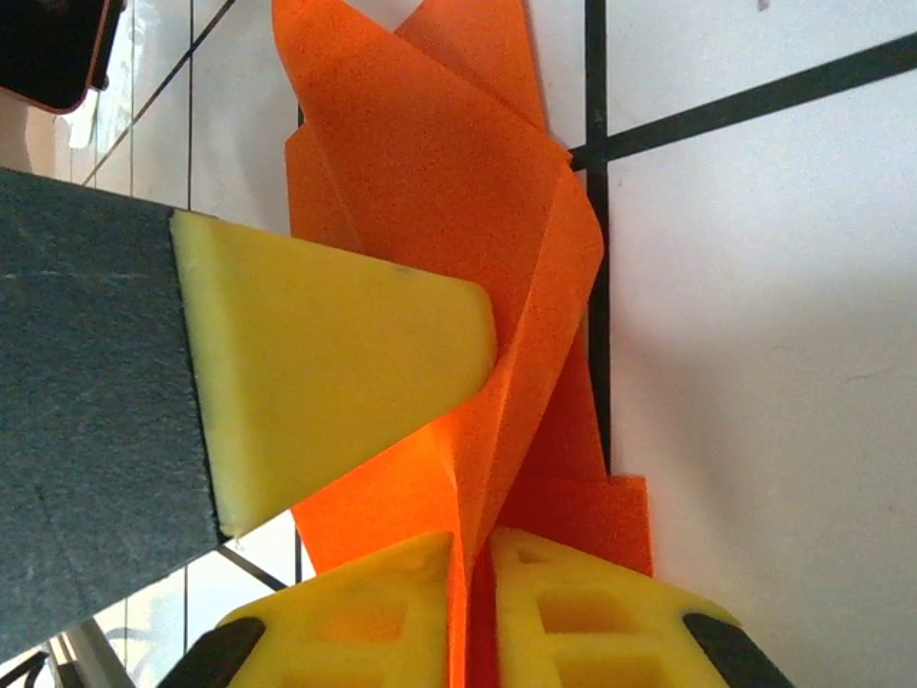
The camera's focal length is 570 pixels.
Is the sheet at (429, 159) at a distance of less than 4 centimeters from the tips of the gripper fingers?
No.

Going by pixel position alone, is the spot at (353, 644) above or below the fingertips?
Below.

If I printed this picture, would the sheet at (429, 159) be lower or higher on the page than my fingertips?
Higher.

